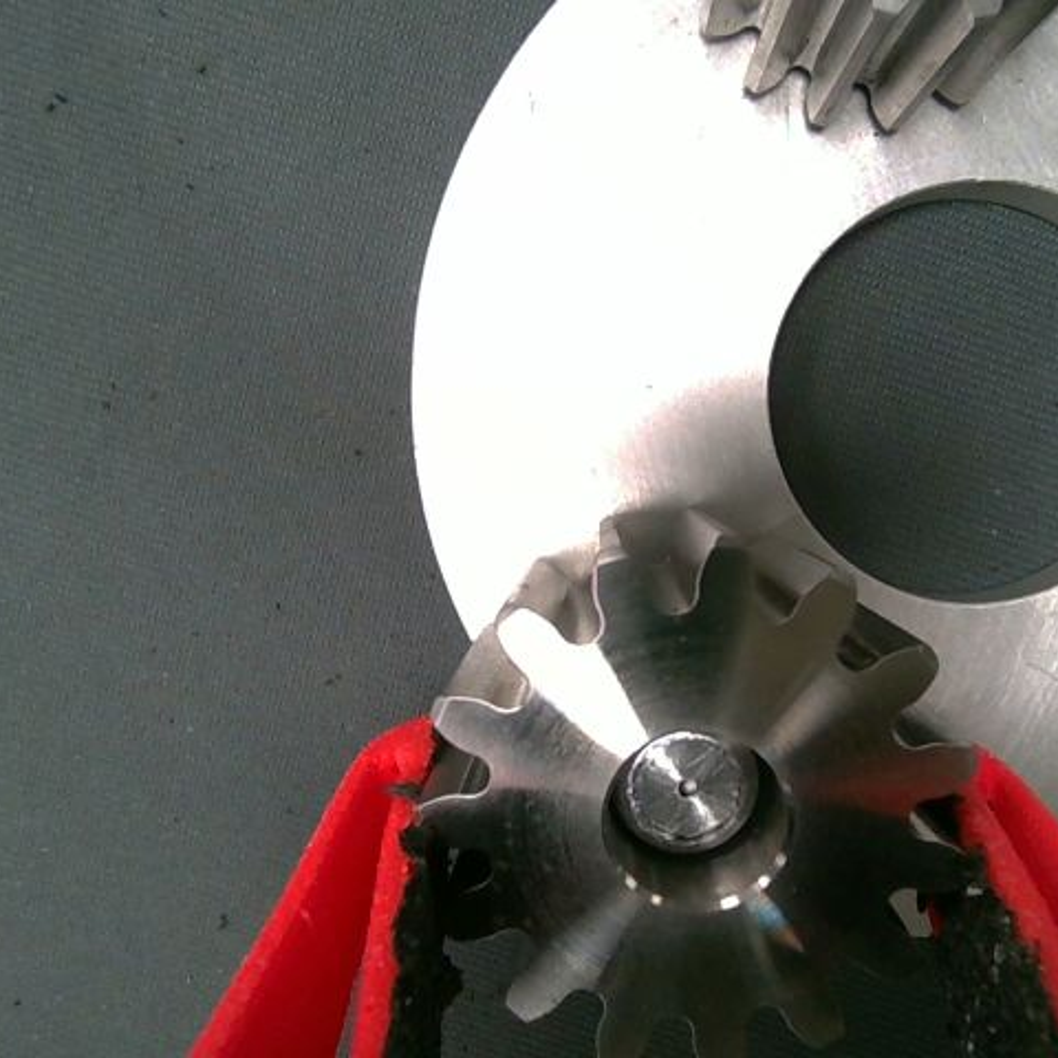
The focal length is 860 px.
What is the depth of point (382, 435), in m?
0.11
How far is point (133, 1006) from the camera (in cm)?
12.3
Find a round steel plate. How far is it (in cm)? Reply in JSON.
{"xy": [583, 373], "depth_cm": 10.7}
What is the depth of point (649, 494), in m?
0.11
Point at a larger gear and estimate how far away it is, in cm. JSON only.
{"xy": [697, 821], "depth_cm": 7.7}
